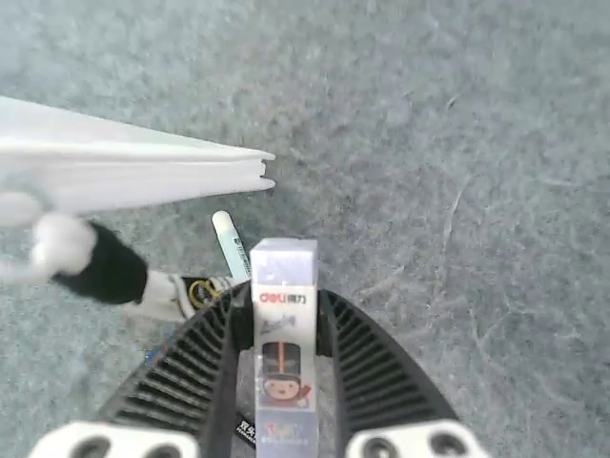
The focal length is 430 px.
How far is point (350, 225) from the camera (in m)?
0.273
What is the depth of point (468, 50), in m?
0.292
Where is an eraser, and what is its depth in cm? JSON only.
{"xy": [283, 262], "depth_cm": 11.5}
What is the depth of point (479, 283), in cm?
25.7
